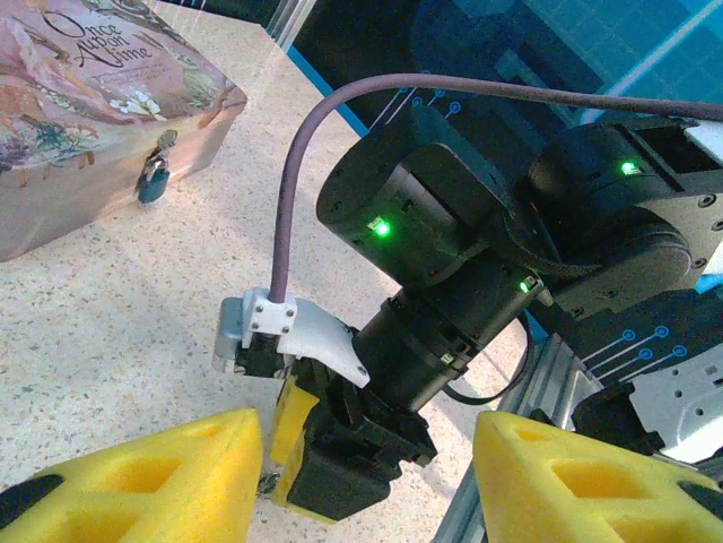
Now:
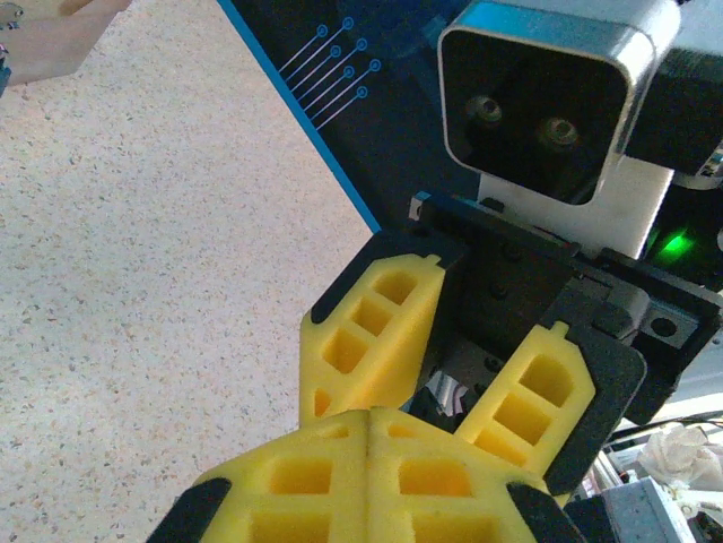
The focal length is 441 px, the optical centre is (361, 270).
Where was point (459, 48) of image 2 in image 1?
moved
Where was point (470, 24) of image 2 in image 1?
moved
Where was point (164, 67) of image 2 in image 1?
[273, 147]
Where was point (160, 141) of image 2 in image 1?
[275, 207]
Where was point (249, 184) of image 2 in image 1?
hidden
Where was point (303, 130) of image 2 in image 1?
hidden
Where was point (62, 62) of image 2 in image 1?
[201, 160]
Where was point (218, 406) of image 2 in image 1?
hidden
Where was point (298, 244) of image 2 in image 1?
hidden
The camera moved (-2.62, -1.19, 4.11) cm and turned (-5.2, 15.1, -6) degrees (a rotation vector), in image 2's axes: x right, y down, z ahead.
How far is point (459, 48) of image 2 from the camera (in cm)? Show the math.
Match in image 1: it moved, so can't triangulate
Estimated depth ≈ 9.9 cm
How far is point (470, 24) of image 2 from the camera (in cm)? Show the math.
Match in image 1: it moved, so can't triangulate
Estimated depth ≈ 9.4 cm
